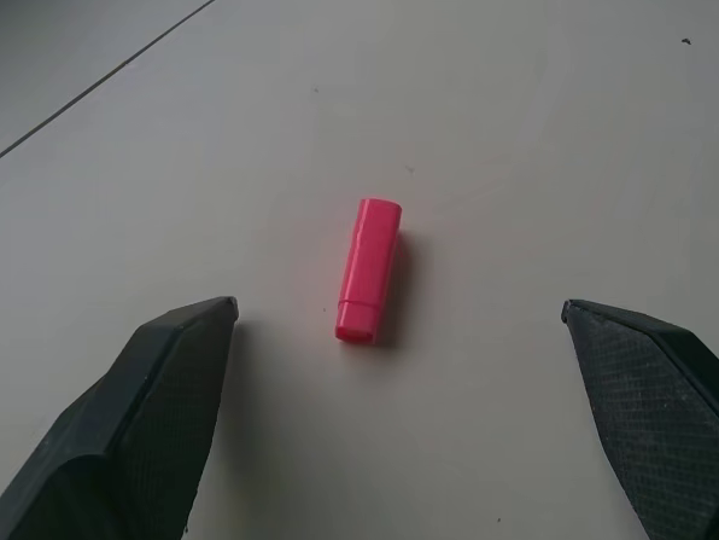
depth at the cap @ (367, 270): 100 mm.
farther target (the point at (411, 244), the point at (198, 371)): The point at (411, 244).
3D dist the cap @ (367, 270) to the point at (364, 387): 24 mm.
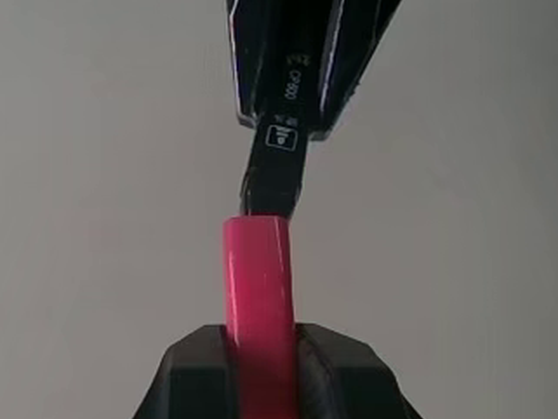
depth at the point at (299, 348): 92 mm.
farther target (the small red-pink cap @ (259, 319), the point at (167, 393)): The small red-pink cap @ (259, 319).
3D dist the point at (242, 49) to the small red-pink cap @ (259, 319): 47 mm.
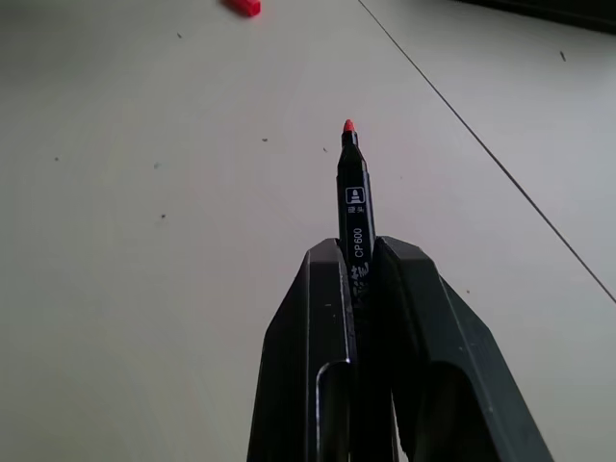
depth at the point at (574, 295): 200 mm.
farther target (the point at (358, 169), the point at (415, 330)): The point at (358, 169).
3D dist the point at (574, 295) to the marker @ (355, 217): 172 mm.
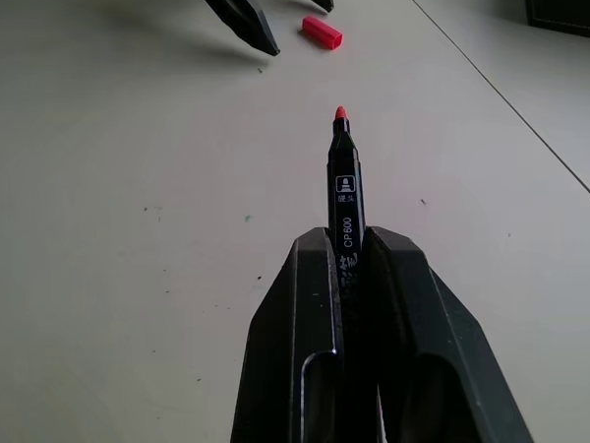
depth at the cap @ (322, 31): 297 mm.
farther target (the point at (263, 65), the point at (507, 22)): The point at (507, 22).
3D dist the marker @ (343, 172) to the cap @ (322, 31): 237 mm.
